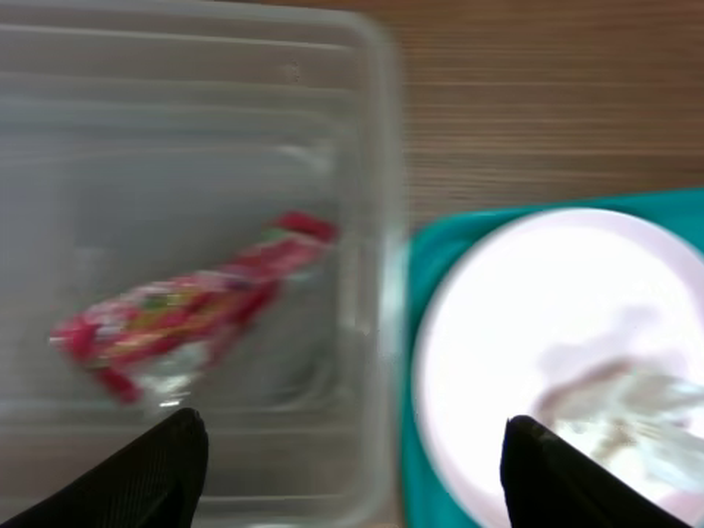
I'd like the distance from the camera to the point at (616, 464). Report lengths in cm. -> 25.0 cm.
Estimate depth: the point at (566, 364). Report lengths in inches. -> 10.7 in.
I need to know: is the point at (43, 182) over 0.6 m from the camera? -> No.
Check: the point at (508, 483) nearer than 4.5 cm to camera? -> No.
